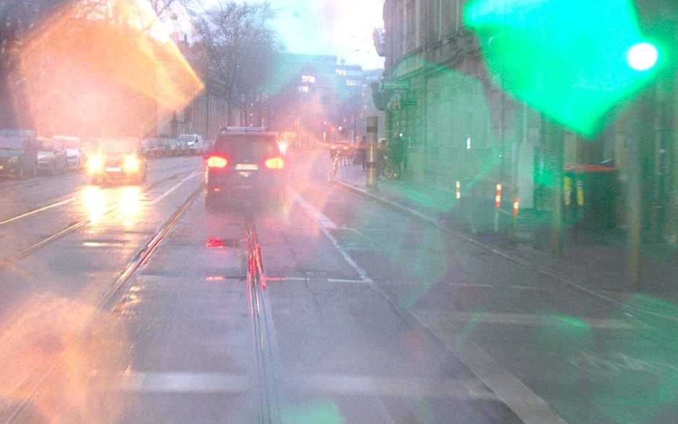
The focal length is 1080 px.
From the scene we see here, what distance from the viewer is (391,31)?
5354 cm

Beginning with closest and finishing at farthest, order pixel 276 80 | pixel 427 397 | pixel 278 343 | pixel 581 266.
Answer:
1. pixel 427 397
2. pixel 278 343
3. pixel 581 266
4. pixel 276 80

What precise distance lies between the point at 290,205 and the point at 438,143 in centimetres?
1613

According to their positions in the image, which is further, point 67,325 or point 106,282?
point 106,282

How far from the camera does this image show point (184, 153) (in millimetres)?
23510

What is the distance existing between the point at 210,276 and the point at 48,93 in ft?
184

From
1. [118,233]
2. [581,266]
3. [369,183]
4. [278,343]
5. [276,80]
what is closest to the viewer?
[278,343]

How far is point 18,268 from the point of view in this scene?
486 inches

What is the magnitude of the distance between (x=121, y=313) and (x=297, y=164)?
47.9 feet

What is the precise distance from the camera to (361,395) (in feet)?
22.2

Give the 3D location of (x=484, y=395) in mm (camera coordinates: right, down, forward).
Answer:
(904, 1085, 6882)

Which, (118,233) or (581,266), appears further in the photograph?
(118,233)

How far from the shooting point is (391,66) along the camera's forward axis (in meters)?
53.4

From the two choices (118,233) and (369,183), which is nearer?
(118,233)

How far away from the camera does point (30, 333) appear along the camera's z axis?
8347 mm

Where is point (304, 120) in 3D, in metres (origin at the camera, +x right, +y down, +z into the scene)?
(-0.75, -1.92, 23.79)

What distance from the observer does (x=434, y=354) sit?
8.17m

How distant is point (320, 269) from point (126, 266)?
236 cm

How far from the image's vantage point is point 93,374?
23.7 feet

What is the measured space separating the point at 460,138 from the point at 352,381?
27.0m

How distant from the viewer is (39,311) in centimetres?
957

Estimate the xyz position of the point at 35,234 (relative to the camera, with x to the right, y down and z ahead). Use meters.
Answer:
(-4.83, 0.35, 17.03)

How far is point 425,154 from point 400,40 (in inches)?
348
